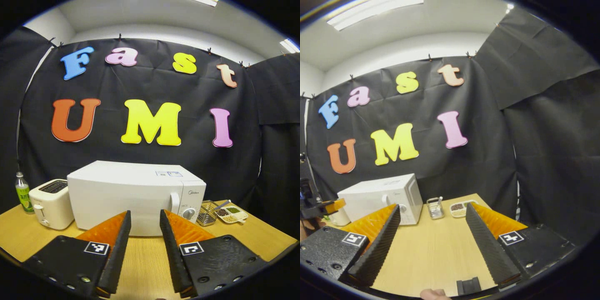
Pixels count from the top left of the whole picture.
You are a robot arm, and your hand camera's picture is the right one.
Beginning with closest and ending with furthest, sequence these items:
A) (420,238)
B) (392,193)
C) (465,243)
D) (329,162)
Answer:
(465,243)
(420,238)
(392,193)
(329,162)

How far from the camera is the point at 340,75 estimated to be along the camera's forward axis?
1.060 m

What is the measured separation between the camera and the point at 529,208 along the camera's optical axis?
87.3cm

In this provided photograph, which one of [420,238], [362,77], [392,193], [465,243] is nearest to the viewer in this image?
[465,243]

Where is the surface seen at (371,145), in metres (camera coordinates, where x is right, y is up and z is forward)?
(-0.596, 0.048, 0.906)

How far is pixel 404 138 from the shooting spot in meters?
0.950

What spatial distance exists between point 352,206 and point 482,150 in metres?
0.963

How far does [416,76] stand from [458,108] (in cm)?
48.9

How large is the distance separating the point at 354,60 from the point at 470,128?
2.018m

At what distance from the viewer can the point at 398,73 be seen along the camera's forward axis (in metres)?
0.955

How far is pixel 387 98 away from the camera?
3.100ft

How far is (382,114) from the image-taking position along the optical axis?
938 mm

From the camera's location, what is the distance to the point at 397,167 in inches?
36.42

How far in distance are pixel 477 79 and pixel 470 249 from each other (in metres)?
1.283

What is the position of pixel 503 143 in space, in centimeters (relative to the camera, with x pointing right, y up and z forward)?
(43.1, 5.5, 101.5)

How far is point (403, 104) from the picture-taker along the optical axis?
96.3 cm

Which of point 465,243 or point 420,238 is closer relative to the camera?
point 465,243

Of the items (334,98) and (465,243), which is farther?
(334,98)

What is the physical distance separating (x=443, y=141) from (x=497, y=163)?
0.460 metres

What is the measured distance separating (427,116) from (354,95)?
0.729 metres

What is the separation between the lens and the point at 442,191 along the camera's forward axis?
95.9 cm

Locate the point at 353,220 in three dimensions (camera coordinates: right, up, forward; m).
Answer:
(-0.519, -0.454, 0.513)

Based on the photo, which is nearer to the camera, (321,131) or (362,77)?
(321,131)
